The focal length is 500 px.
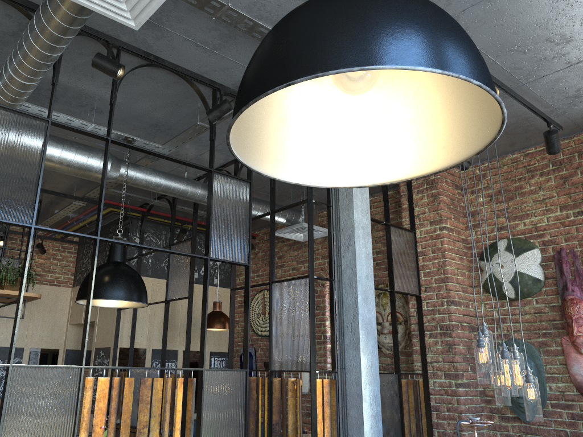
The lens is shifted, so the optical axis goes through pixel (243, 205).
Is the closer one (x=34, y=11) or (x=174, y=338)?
(x=34, y=11)

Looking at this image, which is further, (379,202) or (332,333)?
(379,202)

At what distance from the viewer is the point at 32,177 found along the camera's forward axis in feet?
8.46

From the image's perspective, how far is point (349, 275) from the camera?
3.70m

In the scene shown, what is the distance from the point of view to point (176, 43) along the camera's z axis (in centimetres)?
308

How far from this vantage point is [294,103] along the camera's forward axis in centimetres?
122

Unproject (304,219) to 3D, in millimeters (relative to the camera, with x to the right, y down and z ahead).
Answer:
(665, 157, 5469)

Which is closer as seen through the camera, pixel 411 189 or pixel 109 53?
pixel 109 53

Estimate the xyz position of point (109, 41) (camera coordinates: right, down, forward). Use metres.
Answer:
(-0.75, -0.91, 2.79)

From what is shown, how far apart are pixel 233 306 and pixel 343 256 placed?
112 cm

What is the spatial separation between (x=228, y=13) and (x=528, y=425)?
3813 mm

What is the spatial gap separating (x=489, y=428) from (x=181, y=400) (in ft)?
9.26

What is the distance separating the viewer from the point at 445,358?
4.19 metres

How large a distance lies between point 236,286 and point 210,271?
1.53 ft

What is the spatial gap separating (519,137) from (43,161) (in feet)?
12.2

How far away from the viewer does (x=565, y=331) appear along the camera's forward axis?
3.86m

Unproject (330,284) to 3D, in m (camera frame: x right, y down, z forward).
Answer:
(0.66, 0.61, 3.83)

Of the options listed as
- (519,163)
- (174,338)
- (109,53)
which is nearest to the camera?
(109,53)

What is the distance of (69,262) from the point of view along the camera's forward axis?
24.8 feet

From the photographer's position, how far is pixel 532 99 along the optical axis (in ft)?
11.9

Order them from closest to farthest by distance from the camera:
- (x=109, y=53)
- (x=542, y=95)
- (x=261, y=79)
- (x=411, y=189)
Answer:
(x=261, y=79), (x=109, y=53), (x=542, y=95), (x=411, y=189)

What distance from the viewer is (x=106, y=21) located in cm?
290

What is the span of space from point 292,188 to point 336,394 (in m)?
2.48
